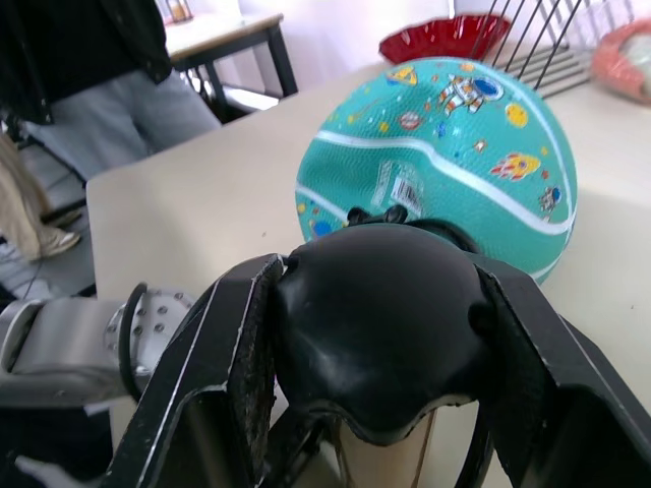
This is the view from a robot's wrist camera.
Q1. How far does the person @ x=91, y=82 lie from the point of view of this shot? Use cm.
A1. 88 cm

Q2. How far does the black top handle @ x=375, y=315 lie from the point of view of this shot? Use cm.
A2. 7 cm

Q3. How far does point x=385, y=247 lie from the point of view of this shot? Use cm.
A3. 7 cm

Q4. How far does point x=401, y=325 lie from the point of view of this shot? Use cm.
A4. 7 cm

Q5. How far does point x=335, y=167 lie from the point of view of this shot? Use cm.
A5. 23 cm

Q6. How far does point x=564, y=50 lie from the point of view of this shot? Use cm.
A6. 59 cm

